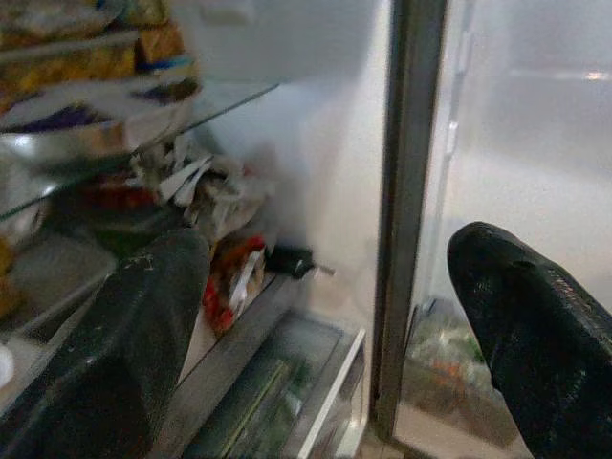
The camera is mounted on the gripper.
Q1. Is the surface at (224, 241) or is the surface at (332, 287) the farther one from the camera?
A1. The surface at (332, 287) lies farther out.

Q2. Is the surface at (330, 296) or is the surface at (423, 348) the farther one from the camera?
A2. The surface at (330, 296) lies farther out.

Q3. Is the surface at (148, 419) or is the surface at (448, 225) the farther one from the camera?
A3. The surface at (448, 225) lies farther out.

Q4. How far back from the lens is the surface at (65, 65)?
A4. Close to 35.3 centimetres.

